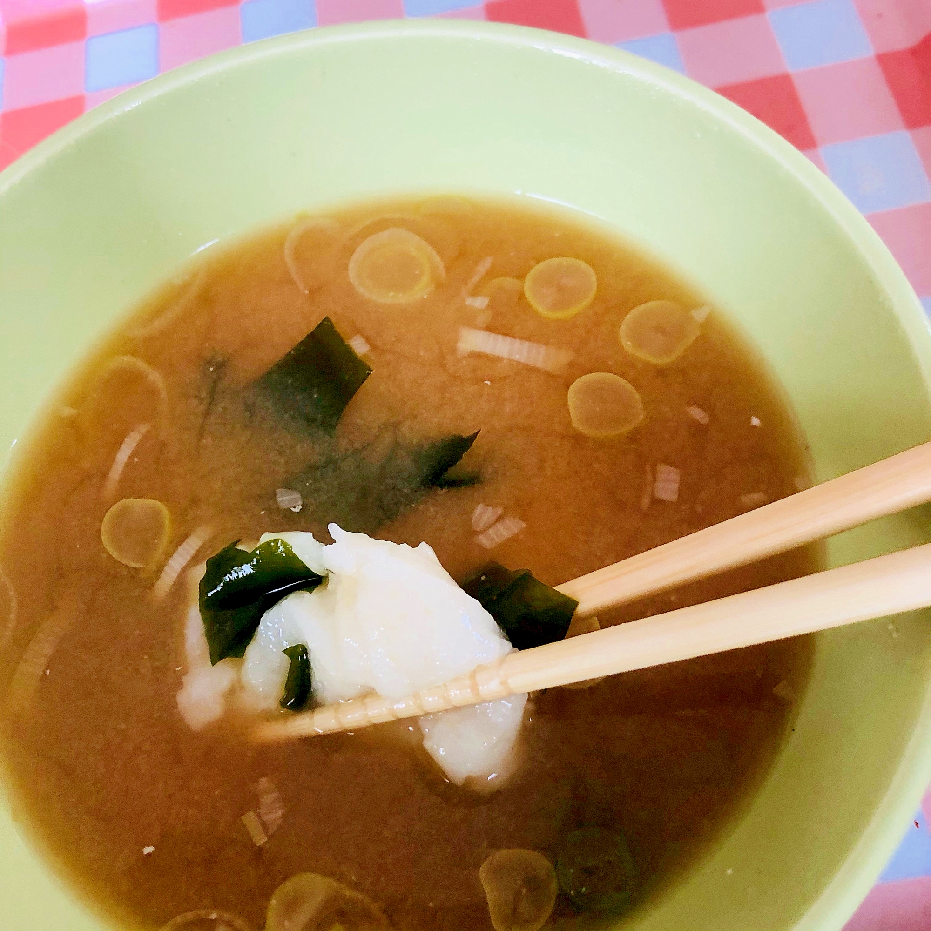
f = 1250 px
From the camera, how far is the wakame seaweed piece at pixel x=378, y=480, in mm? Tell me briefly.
180 millimeters or so.

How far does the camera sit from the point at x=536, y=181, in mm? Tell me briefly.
Maybe 193 millimeters.

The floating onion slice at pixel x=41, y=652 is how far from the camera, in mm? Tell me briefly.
The camera is 171 millimeters from the floating onion slice at pixel x=41, y=652.

